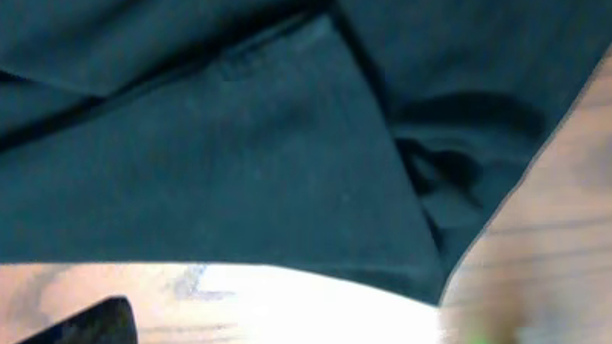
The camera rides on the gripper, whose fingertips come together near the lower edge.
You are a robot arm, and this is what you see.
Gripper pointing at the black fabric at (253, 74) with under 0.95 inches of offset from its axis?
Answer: no
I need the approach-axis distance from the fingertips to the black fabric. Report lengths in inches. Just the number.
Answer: 4.9
